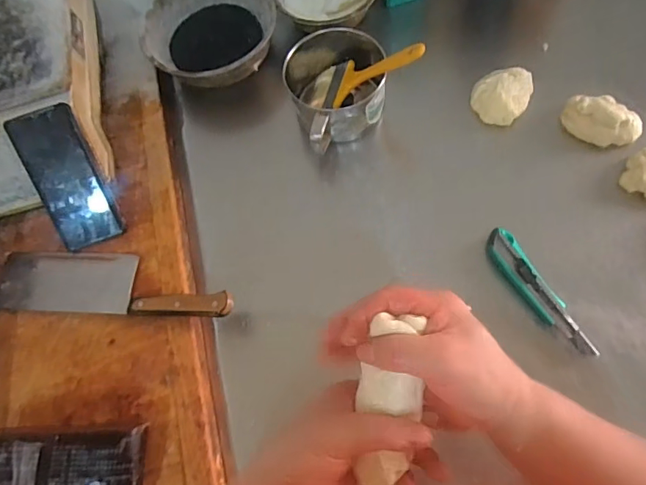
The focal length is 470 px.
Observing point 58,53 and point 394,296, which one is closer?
point 394,296

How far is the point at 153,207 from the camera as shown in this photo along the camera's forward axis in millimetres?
624

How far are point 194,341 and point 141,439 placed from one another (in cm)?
11.1

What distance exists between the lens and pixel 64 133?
22.90 inches

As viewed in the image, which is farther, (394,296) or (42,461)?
(42,461)

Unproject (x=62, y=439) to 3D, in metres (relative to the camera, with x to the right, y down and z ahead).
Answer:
(-0.246, 0.188, 0.464)

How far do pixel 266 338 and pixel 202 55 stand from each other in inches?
18.16

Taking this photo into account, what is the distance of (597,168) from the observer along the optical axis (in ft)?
1.998

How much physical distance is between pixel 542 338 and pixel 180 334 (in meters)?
0.416

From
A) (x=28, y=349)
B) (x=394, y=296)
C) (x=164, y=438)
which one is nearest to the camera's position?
(x=394, y=296)

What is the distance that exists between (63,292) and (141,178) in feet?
0.562

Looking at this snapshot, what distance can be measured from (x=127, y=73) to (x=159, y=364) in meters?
0.445

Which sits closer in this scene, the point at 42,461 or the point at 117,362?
the point at 42,461

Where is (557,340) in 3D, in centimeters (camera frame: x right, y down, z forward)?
(27.0, 11.3, 52.9)

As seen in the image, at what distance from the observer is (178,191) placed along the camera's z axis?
2.159 feet

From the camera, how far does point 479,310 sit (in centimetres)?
56.1

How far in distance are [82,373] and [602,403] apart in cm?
57.3

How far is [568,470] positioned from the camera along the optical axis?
293 mm

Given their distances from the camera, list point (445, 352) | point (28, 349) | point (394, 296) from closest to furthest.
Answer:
point (445, 352)
point (394, 296)
point (28, 349)

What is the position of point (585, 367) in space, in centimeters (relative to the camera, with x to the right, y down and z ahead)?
(29.3, 14.0, 50.9)

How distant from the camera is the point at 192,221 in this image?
2.131 feet

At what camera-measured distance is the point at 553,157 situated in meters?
0.621

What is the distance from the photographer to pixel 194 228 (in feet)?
2.120
